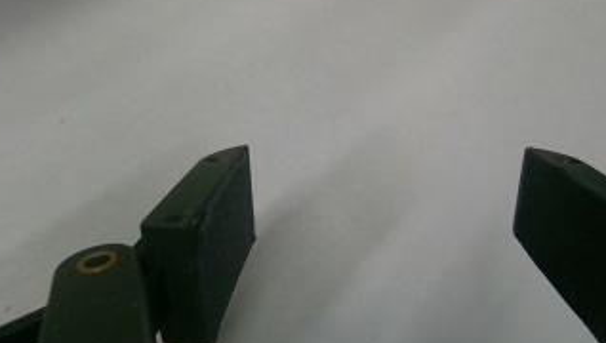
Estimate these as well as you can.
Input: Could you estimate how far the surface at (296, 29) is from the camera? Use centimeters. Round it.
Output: 17 centimeters.
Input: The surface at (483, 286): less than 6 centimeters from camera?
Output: No.
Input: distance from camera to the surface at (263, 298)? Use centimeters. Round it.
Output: 13 centimeters.
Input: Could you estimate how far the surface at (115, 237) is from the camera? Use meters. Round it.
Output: 0.13 meters.
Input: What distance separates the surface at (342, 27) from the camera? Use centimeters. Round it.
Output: 17 centimeters.
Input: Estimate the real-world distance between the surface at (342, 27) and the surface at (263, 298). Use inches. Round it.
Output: 4 inches.
